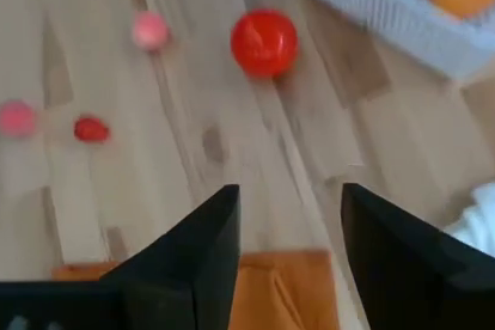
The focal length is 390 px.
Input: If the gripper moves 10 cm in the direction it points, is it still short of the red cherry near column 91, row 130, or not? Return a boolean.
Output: true
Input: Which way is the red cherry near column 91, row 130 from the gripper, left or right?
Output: left
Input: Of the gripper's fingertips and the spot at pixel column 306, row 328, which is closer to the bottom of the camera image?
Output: the spot at pixel column 306, row 328
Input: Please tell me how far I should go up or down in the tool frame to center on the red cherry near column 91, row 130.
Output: down: 6.0 cm
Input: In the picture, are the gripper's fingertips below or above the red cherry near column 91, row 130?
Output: below
